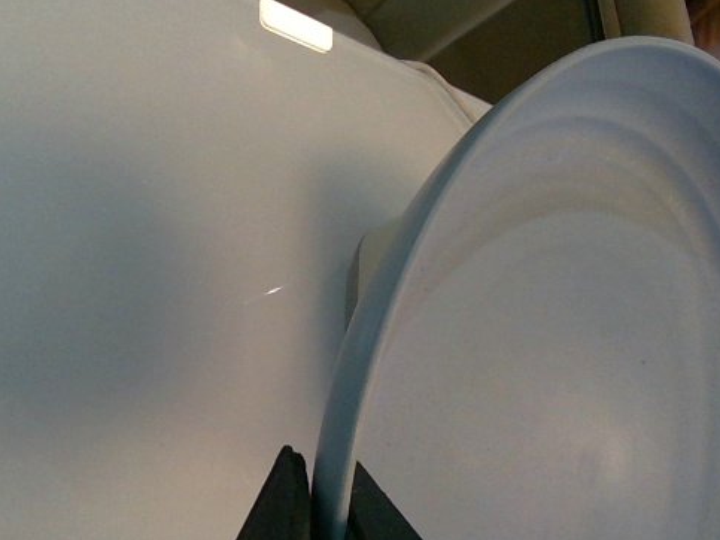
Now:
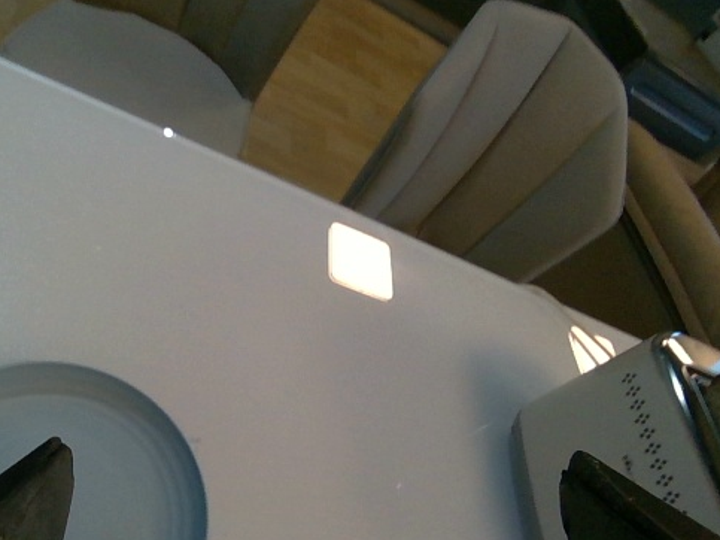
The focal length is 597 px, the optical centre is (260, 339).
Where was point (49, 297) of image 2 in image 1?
out of view
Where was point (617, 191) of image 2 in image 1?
out of view
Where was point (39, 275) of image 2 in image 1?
out of view
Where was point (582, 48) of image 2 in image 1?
out of view
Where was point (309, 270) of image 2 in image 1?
[88, 49]
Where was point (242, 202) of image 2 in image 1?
out of view
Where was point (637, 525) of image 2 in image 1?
on the gripper
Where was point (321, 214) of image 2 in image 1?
out of view
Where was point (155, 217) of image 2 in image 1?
out of view
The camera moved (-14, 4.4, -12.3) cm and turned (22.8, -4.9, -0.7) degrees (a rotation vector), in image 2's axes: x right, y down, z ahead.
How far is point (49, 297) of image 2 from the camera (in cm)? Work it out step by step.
Same point in image 1: out of view, so can't triangulate
Depth by eye: about 46.8 cm
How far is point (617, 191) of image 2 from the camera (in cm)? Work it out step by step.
Same point in image 1: out of view, so can't triangulate
Depth by eye: about 110.6 cm
